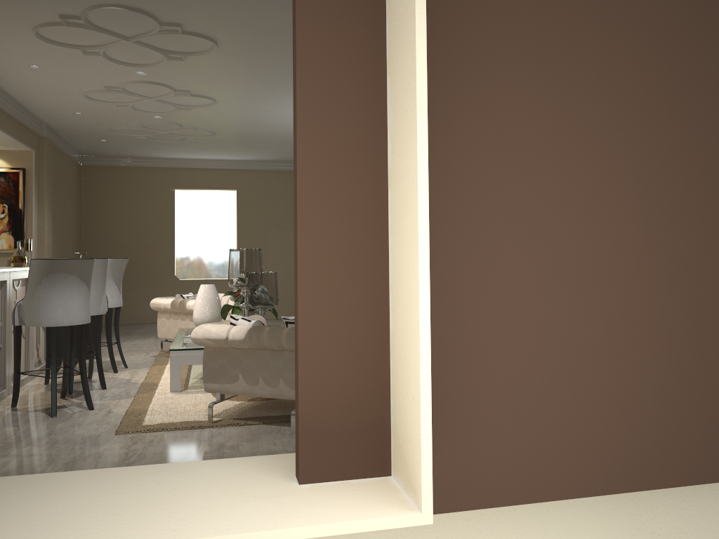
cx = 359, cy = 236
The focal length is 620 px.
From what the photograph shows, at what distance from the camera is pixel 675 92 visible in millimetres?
1058

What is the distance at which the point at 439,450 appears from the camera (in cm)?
94

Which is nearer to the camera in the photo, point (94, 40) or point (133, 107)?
point (94, 40)

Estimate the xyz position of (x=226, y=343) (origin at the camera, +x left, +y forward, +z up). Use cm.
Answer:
(74, 348, -60)

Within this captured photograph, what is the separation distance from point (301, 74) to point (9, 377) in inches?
168

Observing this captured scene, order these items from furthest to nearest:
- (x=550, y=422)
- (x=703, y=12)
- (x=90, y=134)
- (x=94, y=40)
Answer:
(x=90, y=134)
(x=94, y=40)
(x=703, y=12)
(x=550, y=422)

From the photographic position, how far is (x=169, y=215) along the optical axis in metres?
9.10

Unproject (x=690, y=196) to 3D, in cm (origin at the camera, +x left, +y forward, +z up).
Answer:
(-56, 106, 7)

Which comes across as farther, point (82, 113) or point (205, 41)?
point (82, 113)

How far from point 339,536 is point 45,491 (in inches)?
18.0

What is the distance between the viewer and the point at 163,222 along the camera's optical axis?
9.08 metres

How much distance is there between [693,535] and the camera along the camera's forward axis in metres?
1.19

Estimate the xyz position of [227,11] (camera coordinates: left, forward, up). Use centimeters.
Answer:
(77, 364, 132)

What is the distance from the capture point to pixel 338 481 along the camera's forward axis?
0.90 meters

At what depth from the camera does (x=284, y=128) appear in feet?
22.8

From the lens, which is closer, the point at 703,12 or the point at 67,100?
the point at 703,12

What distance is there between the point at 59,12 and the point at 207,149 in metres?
4.64

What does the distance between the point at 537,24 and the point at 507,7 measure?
0.06 m

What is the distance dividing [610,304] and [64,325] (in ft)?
11.5

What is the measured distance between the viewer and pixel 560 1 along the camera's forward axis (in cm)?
101

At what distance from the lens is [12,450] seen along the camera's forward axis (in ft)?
9.99

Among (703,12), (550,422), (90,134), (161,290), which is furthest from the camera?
(161,290)

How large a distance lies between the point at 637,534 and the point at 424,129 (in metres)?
0.89
